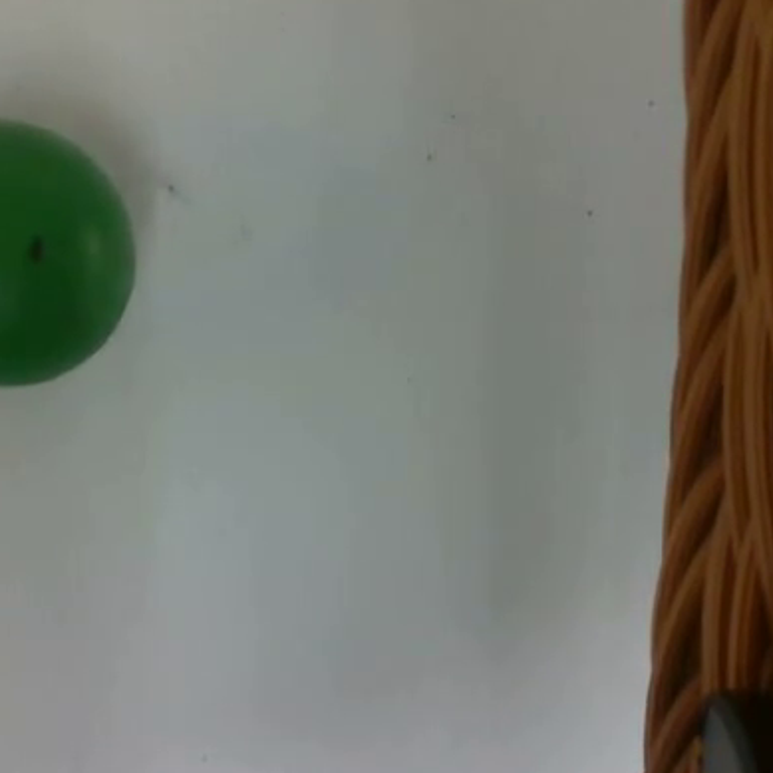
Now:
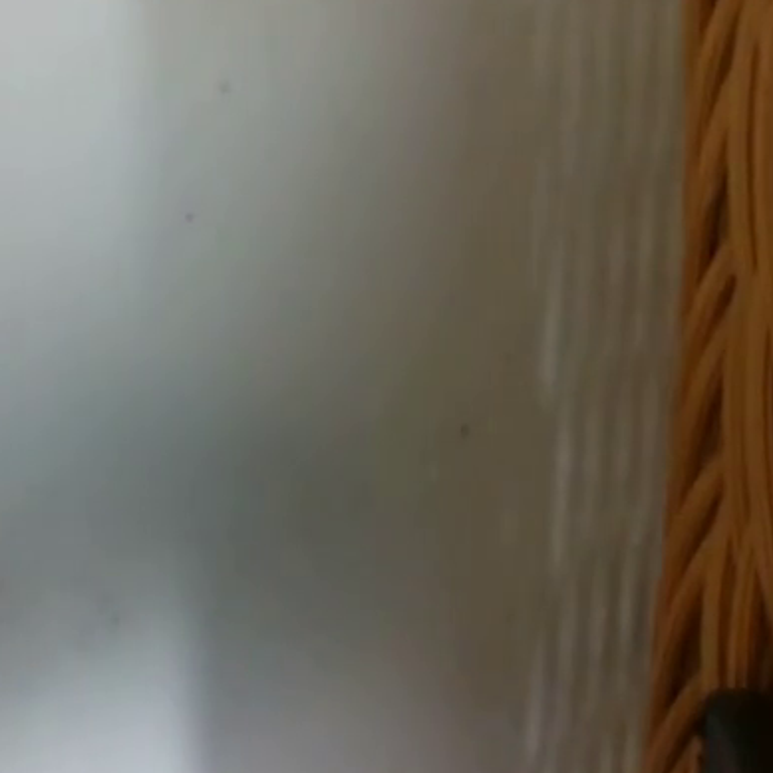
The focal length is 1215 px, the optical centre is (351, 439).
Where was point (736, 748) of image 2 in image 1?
on the gripper
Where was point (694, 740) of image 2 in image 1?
on the gripper
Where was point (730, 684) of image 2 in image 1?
on the gripper
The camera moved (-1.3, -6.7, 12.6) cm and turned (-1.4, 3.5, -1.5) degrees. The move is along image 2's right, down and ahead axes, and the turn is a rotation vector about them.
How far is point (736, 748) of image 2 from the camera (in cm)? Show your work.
In image 1: it moves with the camera, so can't triangulate
Estimated depth ≈ 10.0 cm
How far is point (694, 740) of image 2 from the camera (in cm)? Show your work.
In image 1: it moves with the camera, so can't triangulate
Estimated depth ≈ 10.8 cm
